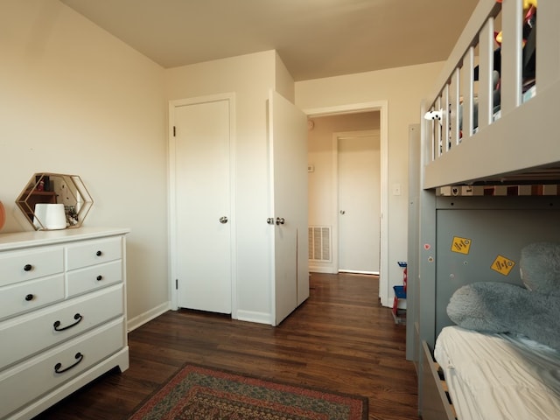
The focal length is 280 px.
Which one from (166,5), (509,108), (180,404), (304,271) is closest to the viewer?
(509,108)

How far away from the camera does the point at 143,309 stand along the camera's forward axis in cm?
244

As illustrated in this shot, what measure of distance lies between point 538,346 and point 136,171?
2.71 metres

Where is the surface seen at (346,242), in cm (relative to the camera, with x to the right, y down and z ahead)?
(96, 48, 402)

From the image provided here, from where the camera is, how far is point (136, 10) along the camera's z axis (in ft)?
6.10

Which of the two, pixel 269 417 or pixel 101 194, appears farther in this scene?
pixel 101 194

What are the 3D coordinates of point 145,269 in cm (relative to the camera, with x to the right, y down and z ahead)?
(-120, 53, 245)

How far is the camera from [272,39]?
87.6 inches

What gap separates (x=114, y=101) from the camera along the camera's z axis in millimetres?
2156

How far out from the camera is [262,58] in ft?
7.90

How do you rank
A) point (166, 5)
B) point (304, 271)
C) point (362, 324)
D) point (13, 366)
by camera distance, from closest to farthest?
1. point (13, 366)
2. point (166, 5)
3. point (362, 324)
4. point (304, 271)

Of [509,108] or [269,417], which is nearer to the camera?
[509,108]

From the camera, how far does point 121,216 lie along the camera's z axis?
7.25 feet

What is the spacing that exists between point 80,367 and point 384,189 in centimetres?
271

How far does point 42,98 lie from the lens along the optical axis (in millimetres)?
1698

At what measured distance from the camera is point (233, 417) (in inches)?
53.3

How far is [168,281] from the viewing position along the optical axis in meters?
2.73

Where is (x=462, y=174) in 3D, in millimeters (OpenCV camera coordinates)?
(542, -105, 818)

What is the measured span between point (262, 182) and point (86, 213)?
1321 millimetres

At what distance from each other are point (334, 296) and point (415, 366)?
1.36 m

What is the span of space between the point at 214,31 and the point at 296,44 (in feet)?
2.17

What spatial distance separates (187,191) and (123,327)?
1300 mm

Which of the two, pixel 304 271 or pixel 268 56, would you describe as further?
pixel 304 271
